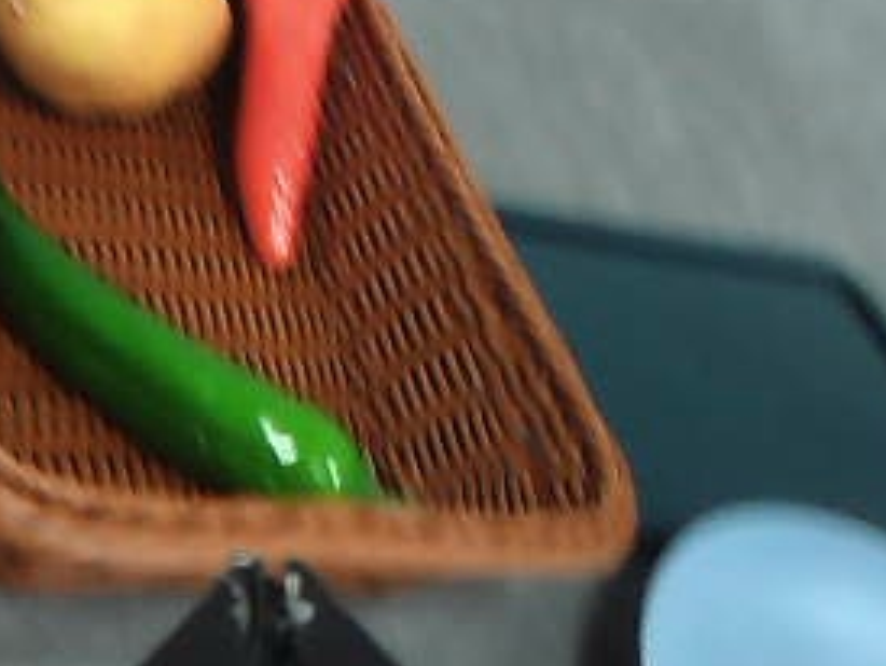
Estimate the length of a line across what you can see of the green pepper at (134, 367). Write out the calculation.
Physical size ≈ 3.1 cm
Endpoints: (100, 413), (171, 321)
Apparent size = √((171 - 100)² + (413 - 321)²) = 116 px
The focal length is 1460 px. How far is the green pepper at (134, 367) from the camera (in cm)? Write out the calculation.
Depth = focal length · physical size / apparent size = 1460 · 3.1 / 116 = 39.0 cm
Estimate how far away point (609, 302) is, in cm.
56.9
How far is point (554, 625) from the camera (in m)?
0.436
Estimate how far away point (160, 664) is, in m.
0.108
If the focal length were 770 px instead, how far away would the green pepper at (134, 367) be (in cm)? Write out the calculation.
Depth = focal length · physical size / apparent size = 770 · 3.1 / 116 = 20.6 cm
